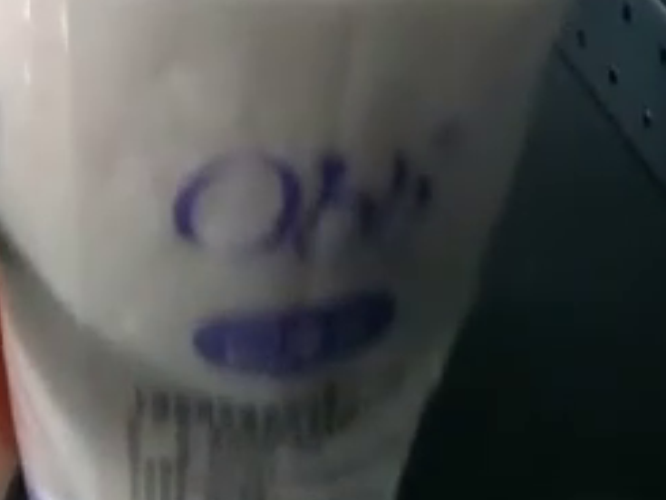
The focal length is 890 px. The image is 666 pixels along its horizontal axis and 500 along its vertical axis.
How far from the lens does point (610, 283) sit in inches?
10.06

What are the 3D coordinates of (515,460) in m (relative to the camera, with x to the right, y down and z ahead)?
(0.043, 0.051, 0.224)

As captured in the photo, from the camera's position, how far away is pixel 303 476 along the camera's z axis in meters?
0.134

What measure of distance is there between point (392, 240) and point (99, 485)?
63mm

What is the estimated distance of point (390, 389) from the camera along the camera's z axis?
0.128 metres

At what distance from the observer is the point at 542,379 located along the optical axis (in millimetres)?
238

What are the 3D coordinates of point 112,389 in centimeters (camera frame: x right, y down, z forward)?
(-2.8, 1.7, 11.1)

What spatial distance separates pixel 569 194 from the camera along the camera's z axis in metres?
0.279

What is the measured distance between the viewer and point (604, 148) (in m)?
0.292

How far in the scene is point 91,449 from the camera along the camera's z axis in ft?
0.410

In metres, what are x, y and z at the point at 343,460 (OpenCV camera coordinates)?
(0.001, 0.031, 0.136)

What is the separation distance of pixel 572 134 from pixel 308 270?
0.217 m

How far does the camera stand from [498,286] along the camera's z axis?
0.849 ft

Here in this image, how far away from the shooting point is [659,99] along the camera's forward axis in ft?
0.917

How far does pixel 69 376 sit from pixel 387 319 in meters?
0.041

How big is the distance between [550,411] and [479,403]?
0.017 metres

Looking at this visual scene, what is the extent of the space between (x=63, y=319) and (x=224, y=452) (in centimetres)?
3.2
